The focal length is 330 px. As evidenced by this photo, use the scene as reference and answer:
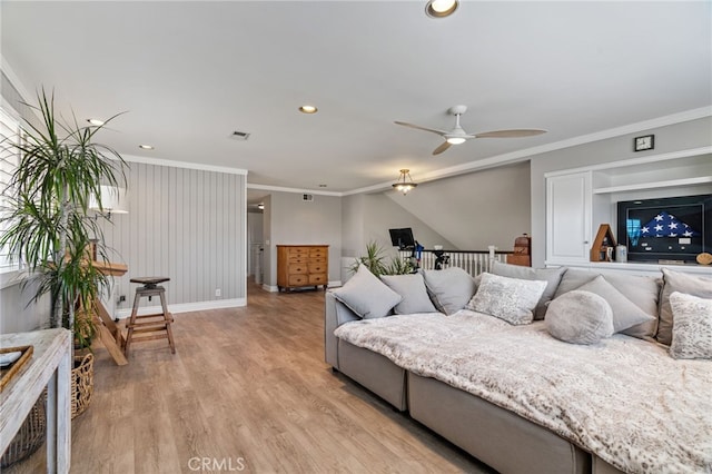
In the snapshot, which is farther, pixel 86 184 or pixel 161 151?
pixel 161 151

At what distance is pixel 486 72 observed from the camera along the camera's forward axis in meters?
2.49

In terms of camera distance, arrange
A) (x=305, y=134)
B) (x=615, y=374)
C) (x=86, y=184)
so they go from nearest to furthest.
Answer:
(x=615, y=374)
(x=86, y=184)
(x=305, y=134)

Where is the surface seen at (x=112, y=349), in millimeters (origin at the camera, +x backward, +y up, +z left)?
(-3049, -1029, 2216)

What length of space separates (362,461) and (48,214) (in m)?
2.38

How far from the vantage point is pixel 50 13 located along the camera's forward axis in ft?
6.15

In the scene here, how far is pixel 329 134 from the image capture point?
12.9ft

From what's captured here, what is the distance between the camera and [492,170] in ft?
17.8

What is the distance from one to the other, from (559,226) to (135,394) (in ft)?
15.5

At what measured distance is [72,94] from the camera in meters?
2.84

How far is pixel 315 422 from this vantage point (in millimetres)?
2176

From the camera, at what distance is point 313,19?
190cm

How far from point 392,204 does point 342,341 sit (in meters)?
5.84

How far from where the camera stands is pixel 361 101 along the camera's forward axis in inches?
118

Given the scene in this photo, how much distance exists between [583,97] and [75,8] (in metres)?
3.68

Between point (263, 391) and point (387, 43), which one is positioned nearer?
point (387, 43)

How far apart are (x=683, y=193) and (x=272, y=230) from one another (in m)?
6.74

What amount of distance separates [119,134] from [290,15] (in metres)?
3.18

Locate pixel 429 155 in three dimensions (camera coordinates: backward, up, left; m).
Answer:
(-4.83, 1.18, -1.07)

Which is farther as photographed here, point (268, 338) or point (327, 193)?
point (327, 193)

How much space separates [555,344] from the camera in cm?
214

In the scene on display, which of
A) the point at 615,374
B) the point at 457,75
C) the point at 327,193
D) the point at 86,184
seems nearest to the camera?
the point at 615,374

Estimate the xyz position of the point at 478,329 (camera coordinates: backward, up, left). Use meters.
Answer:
(-2.53, -0.70, -0.93)
